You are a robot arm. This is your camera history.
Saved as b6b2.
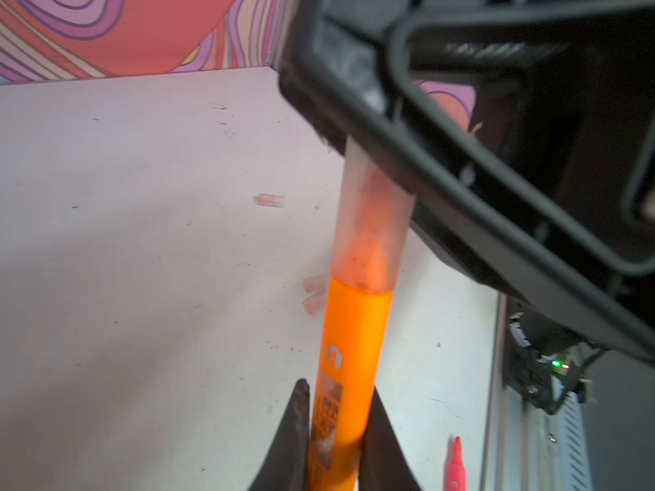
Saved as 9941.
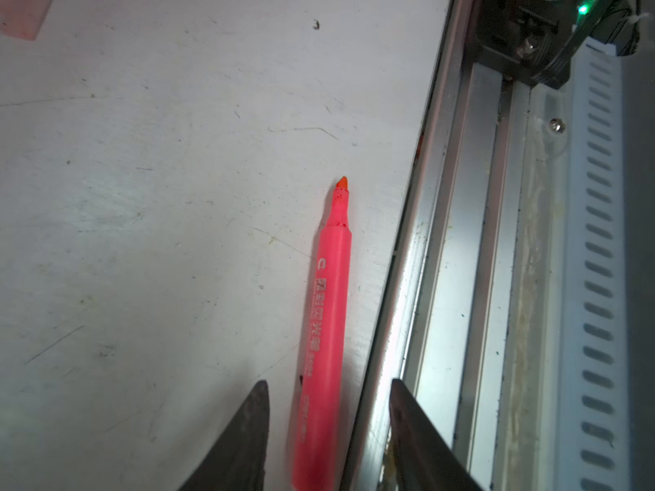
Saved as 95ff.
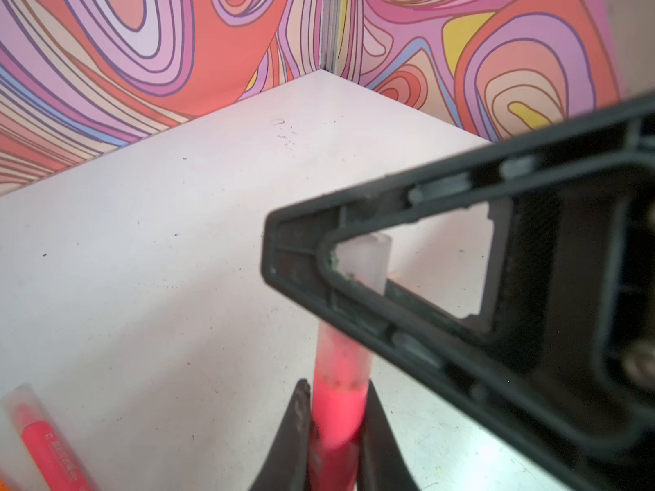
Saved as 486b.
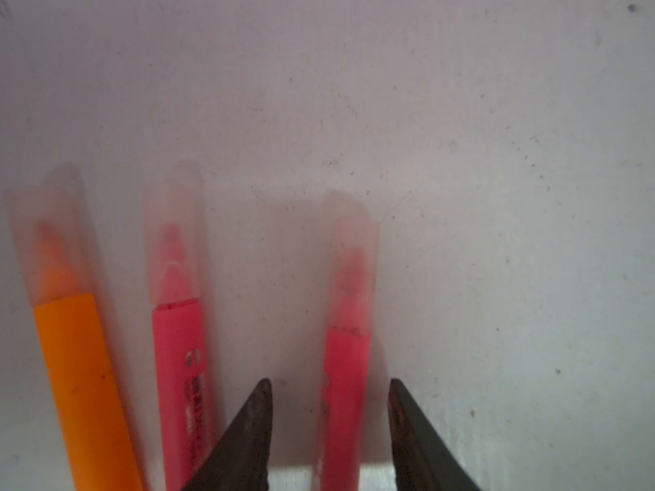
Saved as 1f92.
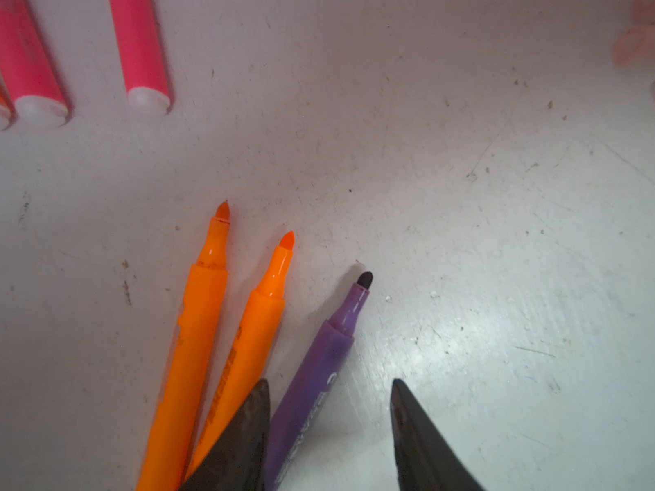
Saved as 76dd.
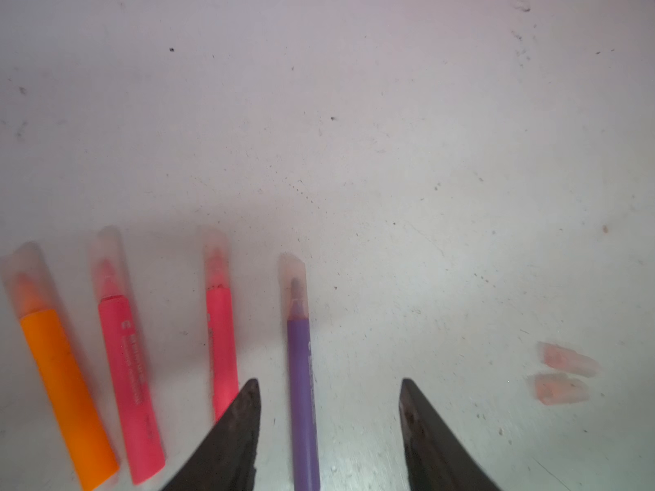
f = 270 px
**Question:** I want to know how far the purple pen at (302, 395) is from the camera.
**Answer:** About 175 millimetres.

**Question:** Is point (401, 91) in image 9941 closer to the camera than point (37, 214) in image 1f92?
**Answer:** No.

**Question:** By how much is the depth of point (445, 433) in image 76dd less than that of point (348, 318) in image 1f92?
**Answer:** 43 millimetres.

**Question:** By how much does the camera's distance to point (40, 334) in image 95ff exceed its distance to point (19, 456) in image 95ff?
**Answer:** About 57 millimetres.

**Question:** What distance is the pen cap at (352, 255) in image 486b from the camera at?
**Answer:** About 103 millimetres.

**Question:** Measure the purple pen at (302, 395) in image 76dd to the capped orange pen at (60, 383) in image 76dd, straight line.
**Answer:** About 131 millimetres.

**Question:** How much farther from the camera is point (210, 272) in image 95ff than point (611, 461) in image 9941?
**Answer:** 198 millimetres.

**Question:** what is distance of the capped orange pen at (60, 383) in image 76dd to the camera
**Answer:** About 148 millimetres.

